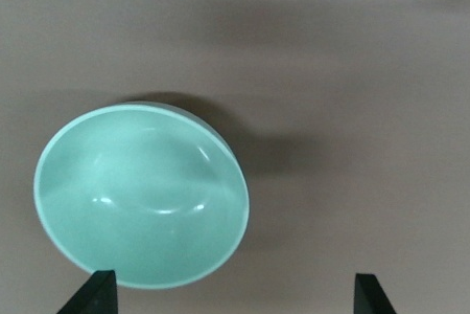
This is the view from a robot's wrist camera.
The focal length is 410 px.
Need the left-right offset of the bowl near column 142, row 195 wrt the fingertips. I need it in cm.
My estimate is 8.0 centimeters to the left.
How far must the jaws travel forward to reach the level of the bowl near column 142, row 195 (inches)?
The bowl near column 142, row 195 is 5.5 inches ahead.
